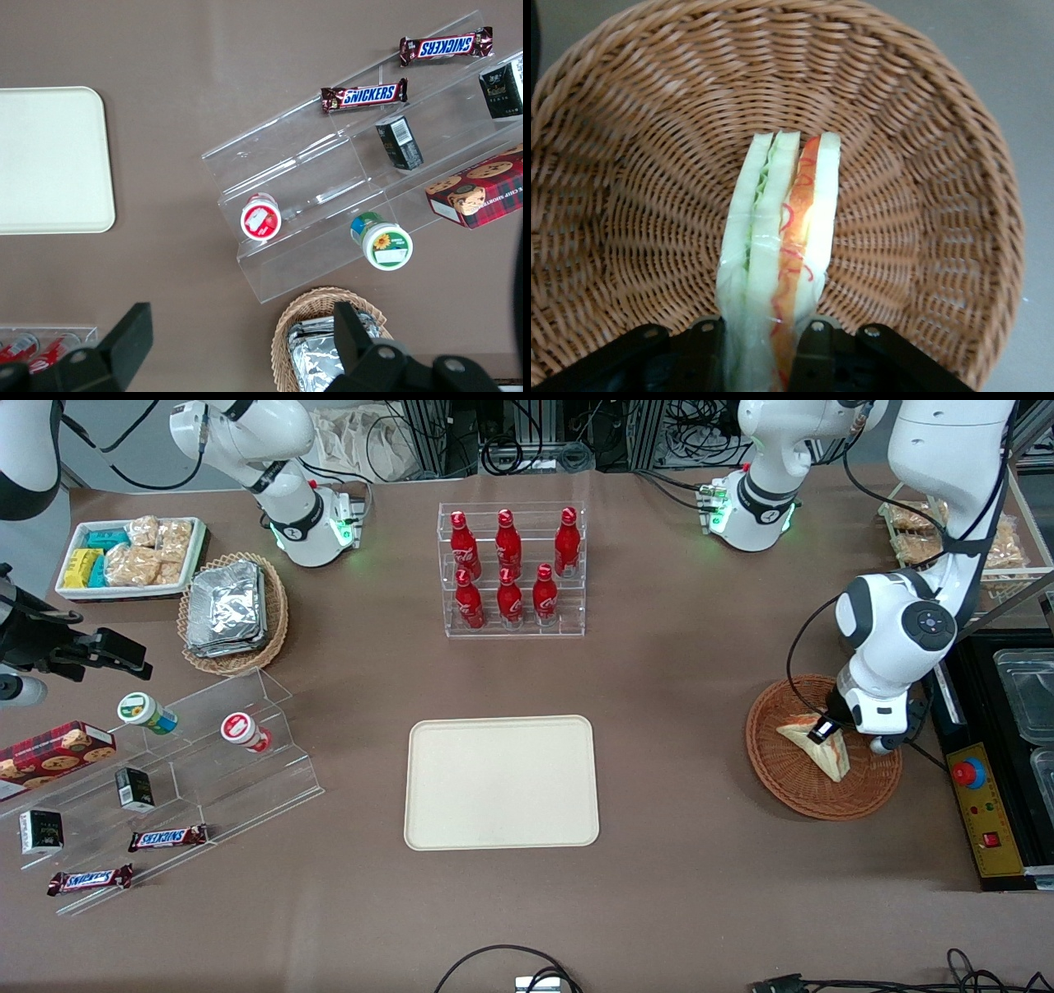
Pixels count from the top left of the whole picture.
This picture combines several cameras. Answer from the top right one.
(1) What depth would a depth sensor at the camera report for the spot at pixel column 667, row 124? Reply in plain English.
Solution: Looks like 207 mm.
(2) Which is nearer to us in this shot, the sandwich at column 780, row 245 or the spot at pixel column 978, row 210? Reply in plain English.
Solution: The sandwich at column 780, row 245 is nearer.
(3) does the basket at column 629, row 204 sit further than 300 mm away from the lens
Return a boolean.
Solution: false
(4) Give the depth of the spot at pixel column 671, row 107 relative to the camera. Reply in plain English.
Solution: 207 mm or so.
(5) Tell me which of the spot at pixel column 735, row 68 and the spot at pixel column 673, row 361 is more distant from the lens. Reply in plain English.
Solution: The spot at pixel column 735, row 68 is farther.
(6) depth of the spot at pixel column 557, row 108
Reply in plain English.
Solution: 165 mm or so.
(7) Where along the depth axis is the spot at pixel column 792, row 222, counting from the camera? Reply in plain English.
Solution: About 136 mm from the camera.
